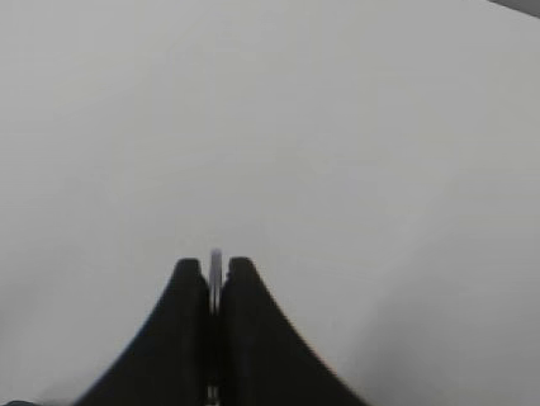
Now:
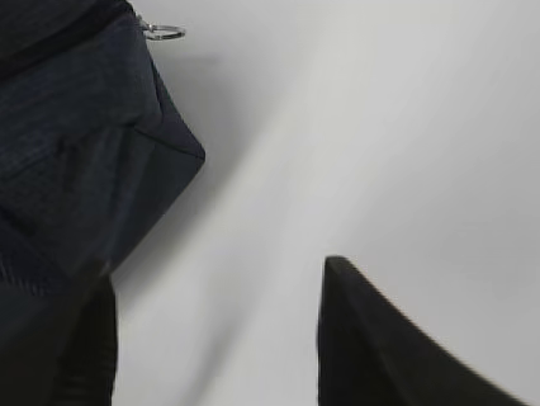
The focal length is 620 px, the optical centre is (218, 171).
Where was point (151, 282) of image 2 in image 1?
out of view
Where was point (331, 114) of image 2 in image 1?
out of view
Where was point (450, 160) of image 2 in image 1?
out of view
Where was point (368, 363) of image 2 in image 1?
on the gripper
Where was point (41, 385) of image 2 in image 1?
on the gripper
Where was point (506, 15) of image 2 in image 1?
out of view
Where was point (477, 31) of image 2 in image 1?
out of view
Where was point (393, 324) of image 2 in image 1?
on the gripper
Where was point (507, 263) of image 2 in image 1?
out of view
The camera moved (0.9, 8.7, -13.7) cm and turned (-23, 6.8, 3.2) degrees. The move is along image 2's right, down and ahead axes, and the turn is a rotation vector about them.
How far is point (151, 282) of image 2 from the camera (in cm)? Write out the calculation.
Same point in image 1: out of view, so can't triangulate
Depth by eye ≈ 37.6 cm
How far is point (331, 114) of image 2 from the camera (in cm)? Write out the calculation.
Same point in image 1: out of view, so can't triangulate
Depth by eye ≈ 37.1 cm
